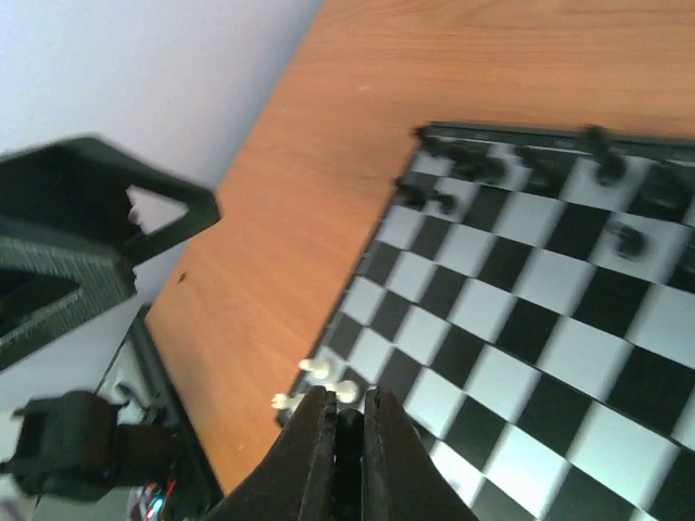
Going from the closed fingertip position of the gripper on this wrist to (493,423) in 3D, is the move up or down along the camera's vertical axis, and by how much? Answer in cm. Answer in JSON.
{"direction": "down", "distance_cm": 5.8}

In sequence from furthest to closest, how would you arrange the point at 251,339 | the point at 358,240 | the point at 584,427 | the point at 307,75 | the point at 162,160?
1. the point at 162,160
2. the point at 307,75
3. the point at 251,339
4. the point at 358,240
5. the point at 584,427

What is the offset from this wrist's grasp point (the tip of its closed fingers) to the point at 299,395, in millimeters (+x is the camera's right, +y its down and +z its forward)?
(-39, 75, 237)

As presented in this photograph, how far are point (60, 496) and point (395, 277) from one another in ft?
1.14

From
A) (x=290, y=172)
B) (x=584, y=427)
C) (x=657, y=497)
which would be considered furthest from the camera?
(x=290, y=172)

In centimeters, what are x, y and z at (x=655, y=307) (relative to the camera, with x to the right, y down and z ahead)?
(14.7, 2.3, 20.0)

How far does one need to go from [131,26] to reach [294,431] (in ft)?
2.15

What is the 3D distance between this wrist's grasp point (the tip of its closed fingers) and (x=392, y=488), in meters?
0.04

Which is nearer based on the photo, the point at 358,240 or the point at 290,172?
the point at 358,240

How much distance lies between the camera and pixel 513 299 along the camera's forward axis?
0.25 m

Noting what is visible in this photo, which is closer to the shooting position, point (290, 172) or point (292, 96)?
point (290, 172)

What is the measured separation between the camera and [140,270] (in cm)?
66.9

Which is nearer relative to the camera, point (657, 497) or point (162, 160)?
point (657, 497)

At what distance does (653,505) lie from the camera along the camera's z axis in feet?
0.58

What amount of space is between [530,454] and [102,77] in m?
0.64

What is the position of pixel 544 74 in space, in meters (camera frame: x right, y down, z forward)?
(0.146, -0.137, 0.312)

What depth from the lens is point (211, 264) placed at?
0.57m

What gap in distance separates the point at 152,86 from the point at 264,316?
0.39 m

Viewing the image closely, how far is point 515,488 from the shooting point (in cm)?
21.4

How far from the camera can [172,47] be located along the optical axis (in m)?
0.59

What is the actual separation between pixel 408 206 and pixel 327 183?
0.465 feet

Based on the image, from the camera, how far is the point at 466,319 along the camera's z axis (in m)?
0.27

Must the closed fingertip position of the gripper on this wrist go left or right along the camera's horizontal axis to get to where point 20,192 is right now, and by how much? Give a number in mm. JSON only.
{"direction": "left", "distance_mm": 135}

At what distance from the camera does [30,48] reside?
0.51m

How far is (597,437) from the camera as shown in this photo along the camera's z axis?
19.8cm

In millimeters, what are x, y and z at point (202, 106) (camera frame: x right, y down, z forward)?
(-219, -230, 640)

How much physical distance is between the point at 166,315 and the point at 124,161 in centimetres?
46.9
